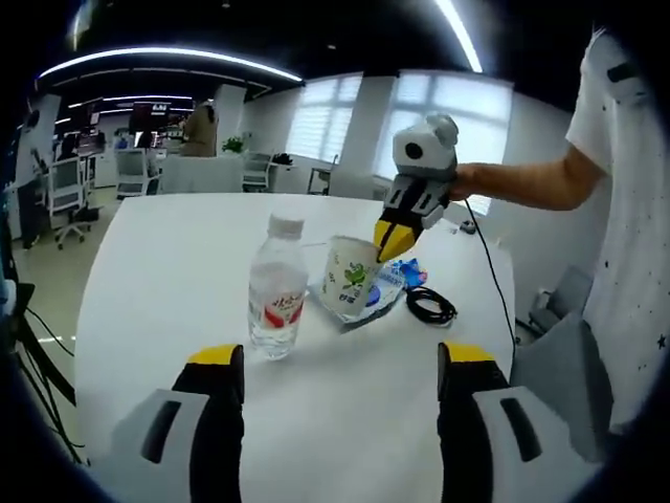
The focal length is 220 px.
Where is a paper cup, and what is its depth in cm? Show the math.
Location: (352, 267)
Edges: (342, 313), (360, 240)
Size in pixels = sqrt((360 - 342)^2 + (313 - 240)^2) = 75 px
Actual size ≈ 8.3 cm
Depth = focal length * actual size / size in pixels = 220 * 8.3 / 75 = 24.3 cm
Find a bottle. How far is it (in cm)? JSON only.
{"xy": [277, 282], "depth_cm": 19.6}
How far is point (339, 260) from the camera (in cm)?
23.6
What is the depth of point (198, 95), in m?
3.821
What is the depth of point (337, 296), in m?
0.236
